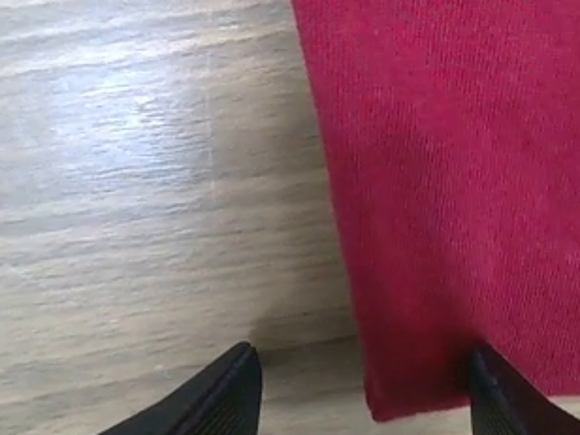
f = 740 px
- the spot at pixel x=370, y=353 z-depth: 14.4 cm
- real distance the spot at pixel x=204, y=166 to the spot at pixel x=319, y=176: 2.0 cm
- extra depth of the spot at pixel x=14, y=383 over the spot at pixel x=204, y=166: 2.6 cm
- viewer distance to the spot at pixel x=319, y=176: 13.4 cm
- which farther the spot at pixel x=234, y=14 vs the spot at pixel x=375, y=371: the spot at pixel x=375, y=371
